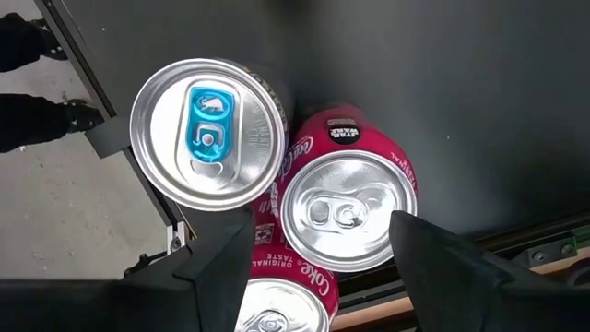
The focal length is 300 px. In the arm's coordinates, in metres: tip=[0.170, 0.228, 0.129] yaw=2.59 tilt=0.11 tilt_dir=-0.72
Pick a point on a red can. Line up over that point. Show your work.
Red can: pixel (348, 214)
Spot straight below the gripper: (324, 201)
Error right in the picture: about 0.010 m
Error up in the picture: about -0.005 m
Picture right, in the arm's axes = (cos(yaw), sin(yaw)) = (cos(2.59), sin(2.59)) = (-0.852, 0.524)
Picture up, in the arm's axes = (-sin(yaw), cos(yaw)) = (-0.524, -0.852)
Move = error right * picture right + error up * picture up = 0.010 * (-0.852, 0.524) + (-0.005) * (-0.524, -0.852) = (-0.006, 0.010) m
Goal = tip + move = (0.170, 0.228) + (-0.006, 0.010) = (0.164, 0.238) m
Distance to move = sqrt((-0.006)^2 + 0.010^2) = 0.012 m
Lined up already (within 0.02 m)? 0.012 < 0.02, so yes
